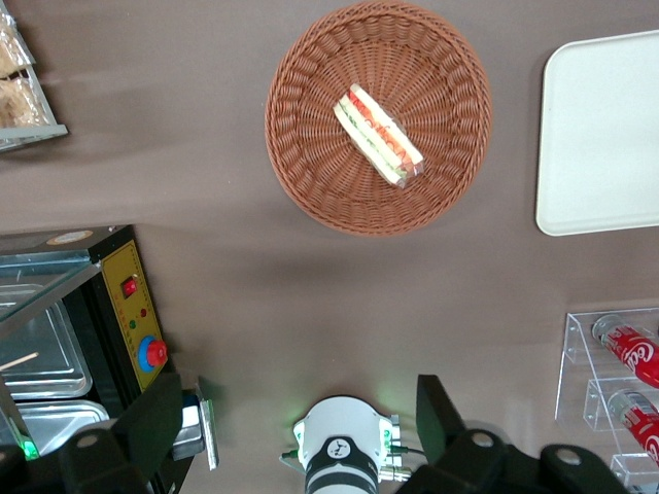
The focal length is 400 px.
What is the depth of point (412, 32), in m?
0.49
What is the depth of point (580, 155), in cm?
57.0
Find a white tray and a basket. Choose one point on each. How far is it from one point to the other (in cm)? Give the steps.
White tray: at (598, 180), depth ≈ 58.2 cm
Basket: at (394, 48), depth ≈ 52.4 cm
Gap across the image ≈ 34.9 cm
Depth gap = 58.2 - 52.4 = 5.8 cm
Straight-line distance = √(gap across the image² + depth gap²) = √(34.9² + 5.8²) = 35.4 cm
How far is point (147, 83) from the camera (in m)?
0.56
